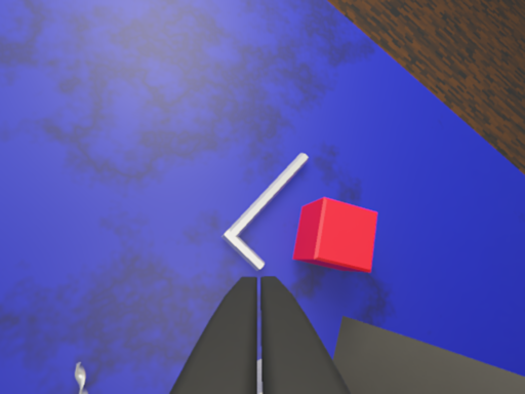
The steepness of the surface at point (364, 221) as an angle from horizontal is 0 deg.
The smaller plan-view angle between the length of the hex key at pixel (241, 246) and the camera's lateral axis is 48 deg.
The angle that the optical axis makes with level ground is 71 deg.
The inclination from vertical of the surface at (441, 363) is 31 deg.
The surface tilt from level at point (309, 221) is 90 deg.
